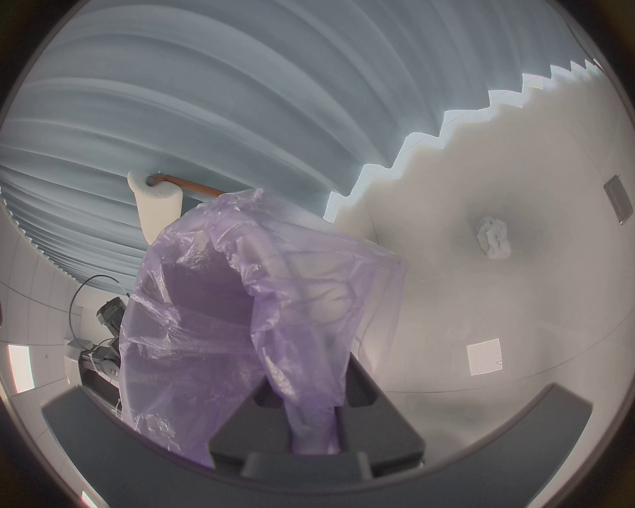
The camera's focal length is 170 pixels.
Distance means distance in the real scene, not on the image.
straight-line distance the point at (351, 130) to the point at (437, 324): 61.9 cm
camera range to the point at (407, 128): 48.5 cm
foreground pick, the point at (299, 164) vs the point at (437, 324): The point at (437, 324)
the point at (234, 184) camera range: 59.9 cm
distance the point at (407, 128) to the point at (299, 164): 41.5 cm
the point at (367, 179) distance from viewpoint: 66.0 cm
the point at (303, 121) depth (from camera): 44.8 cm
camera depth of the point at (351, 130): 46.7 cm
